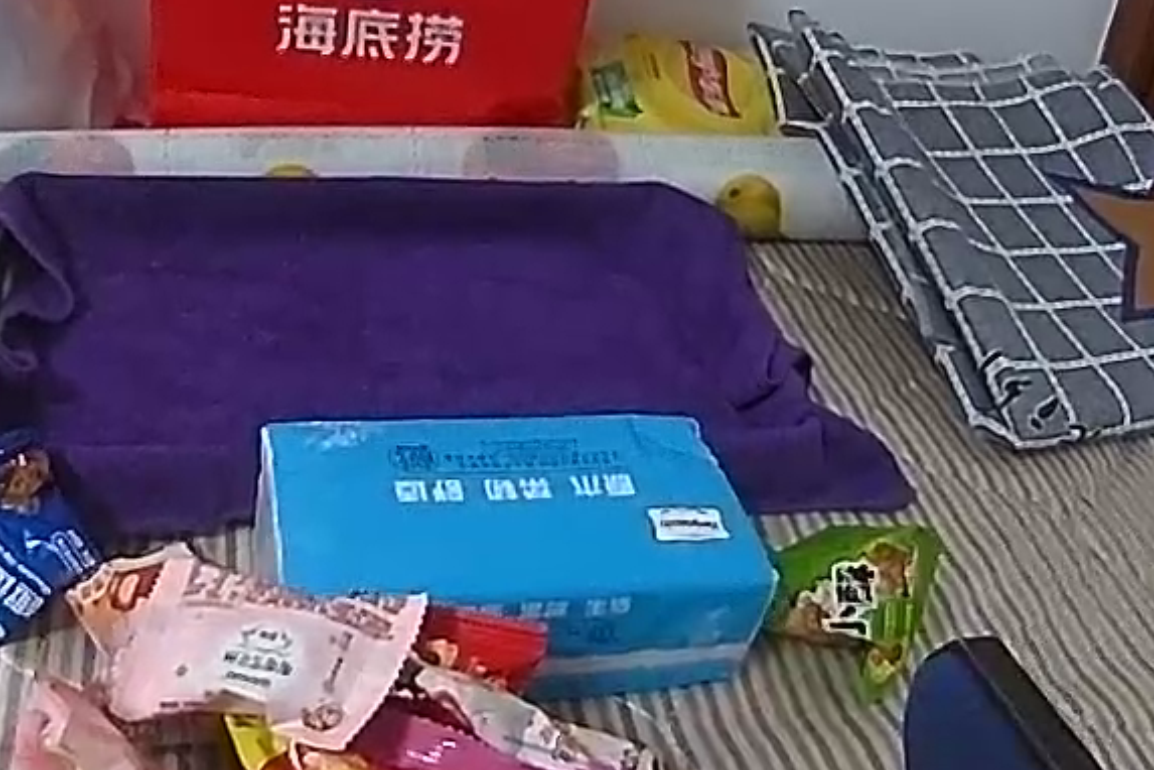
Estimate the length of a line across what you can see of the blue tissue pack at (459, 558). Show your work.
True size: about 16.1 cm
Edge pixels: (256, 563), (768, 551)
Apparent size = sqrt((768 - 256)^2 + (563 - 551)^2) = 512 px
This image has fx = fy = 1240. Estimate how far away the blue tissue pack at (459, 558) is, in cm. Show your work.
Distance = focal length * true size / apparent size = 1240 * 16.1 / 512 = 39.0 cm
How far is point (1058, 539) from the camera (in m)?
0.477
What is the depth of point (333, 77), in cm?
64.4
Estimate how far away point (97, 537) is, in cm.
42.5
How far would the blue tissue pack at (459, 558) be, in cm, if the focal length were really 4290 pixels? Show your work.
Distance = focal length * true size / apparent size = 4290 * 16.1 / 512 = 134.9 cm
